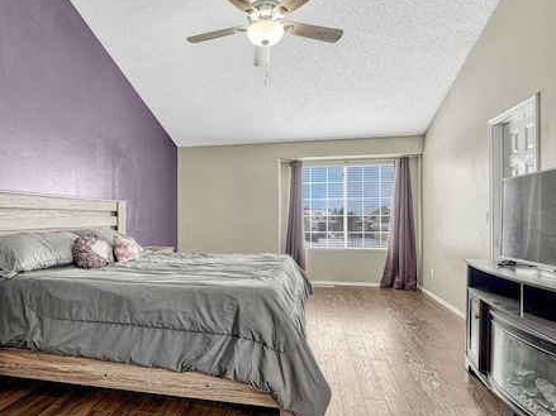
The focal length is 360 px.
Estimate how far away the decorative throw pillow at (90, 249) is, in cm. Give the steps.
Edges: (72, 251), (113, 252)
Real size ≈ 32.6 cm
Size in the image = √((113 − 72)² + (252 − 251)²) = 41 px
Distance from the camera = focal length × real size ÷ size in the image = 360 × 32.6 ÷ 41 = 286.2 cm
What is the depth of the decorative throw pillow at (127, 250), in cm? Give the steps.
Edges: (112, 249), (142, 249)
Real size ≈ 27.5 cm
Size in the image = 142 − 112 = 30 px
Distance from the camera = focal length × real size ÷ size in the image = 360 × 27.5 ÷ 30 = 330.0 cm
